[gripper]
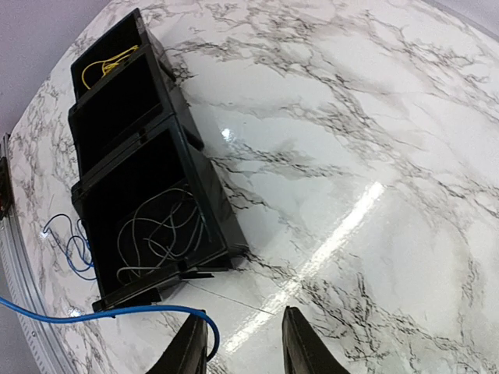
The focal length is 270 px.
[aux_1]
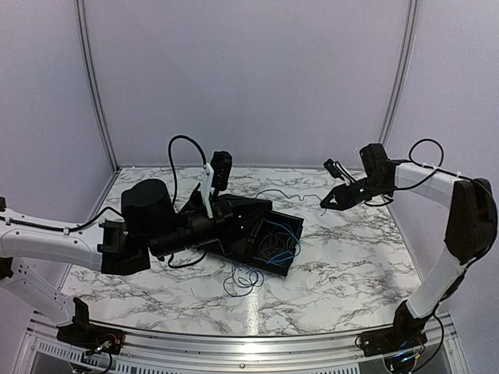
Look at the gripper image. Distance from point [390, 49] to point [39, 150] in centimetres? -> That's roughly 62.9 cm.
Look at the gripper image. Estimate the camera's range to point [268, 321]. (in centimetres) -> Depth: 21.4 cm.
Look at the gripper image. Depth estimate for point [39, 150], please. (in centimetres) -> 44.7 cm from the camera.
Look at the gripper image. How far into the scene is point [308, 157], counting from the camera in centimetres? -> Maybe 24.4 cm.
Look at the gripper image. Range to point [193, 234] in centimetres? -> Its depth is about 25.4 cm.
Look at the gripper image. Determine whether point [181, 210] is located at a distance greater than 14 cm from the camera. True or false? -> True.
